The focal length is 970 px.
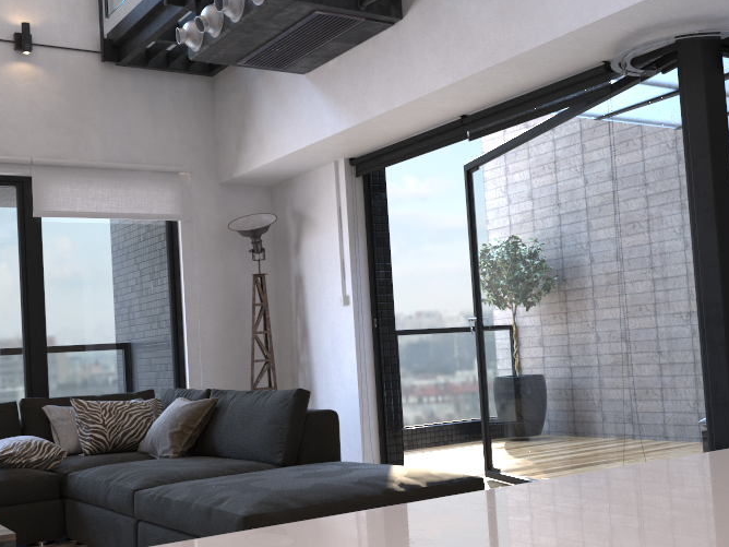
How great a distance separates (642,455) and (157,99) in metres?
3.89

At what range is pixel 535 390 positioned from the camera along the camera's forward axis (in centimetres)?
555

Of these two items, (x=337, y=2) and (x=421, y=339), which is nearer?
(x=337, y=2)

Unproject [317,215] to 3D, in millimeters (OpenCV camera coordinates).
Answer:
(-309, -376, 6329)

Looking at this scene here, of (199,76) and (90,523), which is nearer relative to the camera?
(90,523)

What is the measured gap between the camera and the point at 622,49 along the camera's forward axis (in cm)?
415

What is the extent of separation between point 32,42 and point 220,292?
6.46 feet

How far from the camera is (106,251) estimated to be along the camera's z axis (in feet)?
20.5

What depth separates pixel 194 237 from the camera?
6.52 m

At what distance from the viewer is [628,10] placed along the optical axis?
3661mm

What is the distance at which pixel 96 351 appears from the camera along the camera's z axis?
6156 mm

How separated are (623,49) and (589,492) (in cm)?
374

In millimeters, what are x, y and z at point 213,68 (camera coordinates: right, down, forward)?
(-1020, -1384, 6588)

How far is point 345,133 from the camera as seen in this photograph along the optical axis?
5389mm

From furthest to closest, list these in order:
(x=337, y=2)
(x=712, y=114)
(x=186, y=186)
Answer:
(x=186, y=186)
(x=337, y=2)
(x=712, y=114)

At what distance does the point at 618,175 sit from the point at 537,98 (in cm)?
54

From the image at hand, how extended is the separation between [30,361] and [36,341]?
0.13 m

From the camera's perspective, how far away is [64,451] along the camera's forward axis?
4.87 meters

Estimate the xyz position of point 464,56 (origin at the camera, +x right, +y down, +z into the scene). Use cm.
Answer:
(46, -99, 443)

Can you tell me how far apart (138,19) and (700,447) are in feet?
13.1

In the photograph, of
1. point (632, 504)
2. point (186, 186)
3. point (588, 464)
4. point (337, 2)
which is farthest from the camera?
point (186, 186)

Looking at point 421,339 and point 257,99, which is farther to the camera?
point 421,339

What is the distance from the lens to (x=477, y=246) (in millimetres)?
6291
